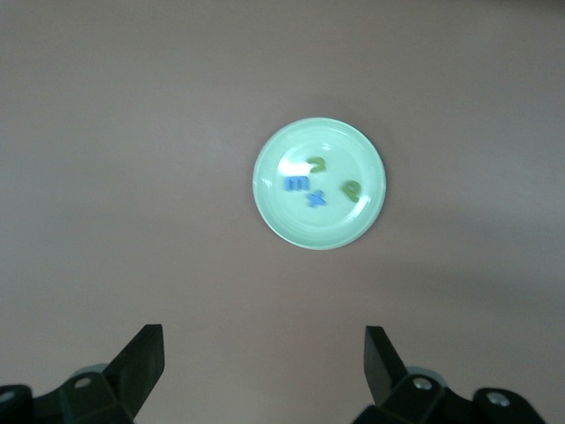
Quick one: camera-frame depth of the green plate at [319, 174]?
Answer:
Approximately 54.3cm.
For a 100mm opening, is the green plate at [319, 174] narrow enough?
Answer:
No.
